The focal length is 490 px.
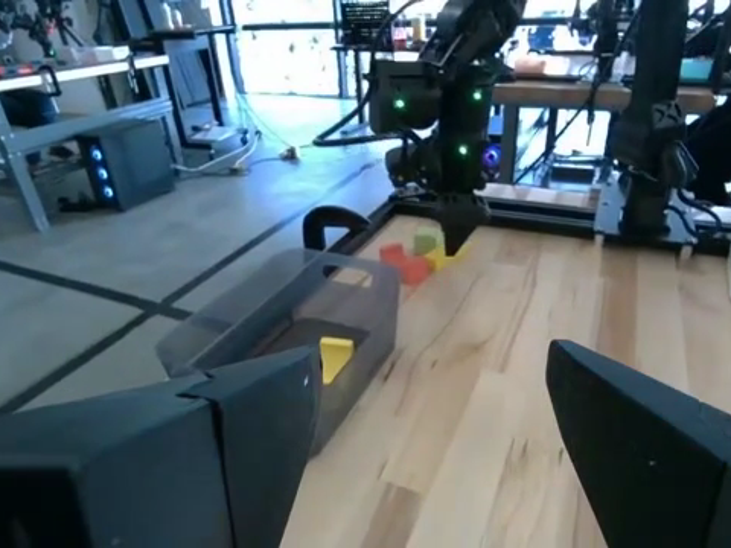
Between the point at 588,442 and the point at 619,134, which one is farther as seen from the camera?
the point at 619,134

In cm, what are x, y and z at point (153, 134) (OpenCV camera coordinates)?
(-148.0, -97.2, 350.8)

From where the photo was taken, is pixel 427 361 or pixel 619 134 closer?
pixel 427 361

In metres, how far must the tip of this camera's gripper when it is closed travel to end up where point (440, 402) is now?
0.336

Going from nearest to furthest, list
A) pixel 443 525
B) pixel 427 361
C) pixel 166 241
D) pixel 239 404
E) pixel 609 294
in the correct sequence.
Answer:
pixel 239 404
pixel 443 525
pixel 427 361
pixel 609 294
pixel 166 241

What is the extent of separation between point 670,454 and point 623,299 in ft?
1.800

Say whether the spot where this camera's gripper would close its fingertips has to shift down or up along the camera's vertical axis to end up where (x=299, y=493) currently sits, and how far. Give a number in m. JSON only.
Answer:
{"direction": "down", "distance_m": 0.139}

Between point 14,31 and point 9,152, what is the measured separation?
803 mm

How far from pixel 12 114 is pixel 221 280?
201.1cm

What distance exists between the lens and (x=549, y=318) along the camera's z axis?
52.6cm

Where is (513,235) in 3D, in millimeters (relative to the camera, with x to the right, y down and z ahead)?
(218, -57, 714)

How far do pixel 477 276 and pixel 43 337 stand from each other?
2.151 m

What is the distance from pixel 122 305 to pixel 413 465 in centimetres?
226.8

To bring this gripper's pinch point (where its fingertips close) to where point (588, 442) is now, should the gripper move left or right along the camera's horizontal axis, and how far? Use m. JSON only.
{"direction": "right", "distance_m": 0.025}

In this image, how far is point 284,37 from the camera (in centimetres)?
504.9

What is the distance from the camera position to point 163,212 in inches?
132.78

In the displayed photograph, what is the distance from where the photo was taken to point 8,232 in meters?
3.220

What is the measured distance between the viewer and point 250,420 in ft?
0.235

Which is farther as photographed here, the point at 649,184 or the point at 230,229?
the point at 230,229

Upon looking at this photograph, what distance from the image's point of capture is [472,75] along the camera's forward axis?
50.2cm

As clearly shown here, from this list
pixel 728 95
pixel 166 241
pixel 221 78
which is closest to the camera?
pixel 728 95

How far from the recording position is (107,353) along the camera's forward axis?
1.988 metres

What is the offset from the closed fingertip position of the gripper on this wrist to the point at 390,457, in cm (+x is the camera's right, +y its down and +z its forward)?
(0.5, 12.2, 27.1)

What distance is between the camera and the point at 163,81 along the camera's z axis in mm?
3844

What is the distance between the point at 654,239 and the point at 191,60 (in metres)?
4.673

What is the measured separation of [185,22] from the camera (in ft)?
13.301

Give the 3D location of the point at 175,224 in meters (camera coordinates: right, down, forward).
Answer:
(-1.194, -0.311, 3.168)
